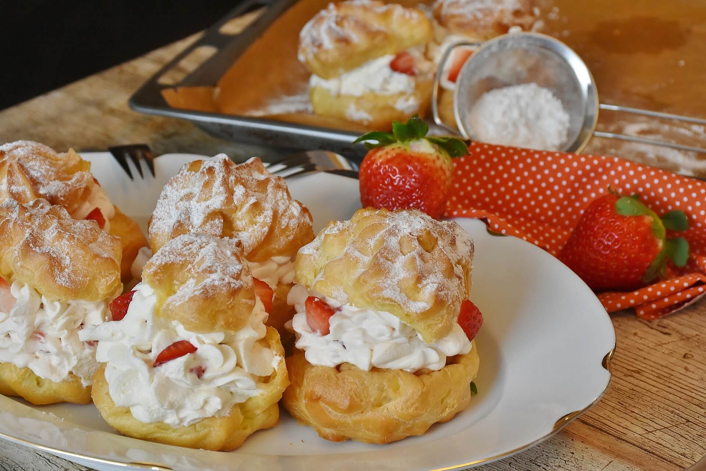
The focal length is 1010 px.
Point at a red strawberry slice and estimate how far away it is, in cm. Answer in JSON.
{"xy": [174, 351], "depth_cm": 35.3}
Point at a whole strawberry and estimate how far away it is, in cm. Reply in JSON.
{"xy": [624, 244], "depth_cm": 46.9}
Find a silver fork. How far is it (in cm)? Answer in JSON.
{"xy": [313, 165], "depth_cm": 53.7}
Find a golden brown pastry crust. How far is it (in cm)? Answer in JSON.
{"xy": [208, 426], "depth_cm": 36.0}
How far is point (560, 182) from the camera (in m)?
0.526
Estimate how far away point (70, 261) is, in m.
0.375
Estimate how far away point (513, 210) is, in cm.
53.8
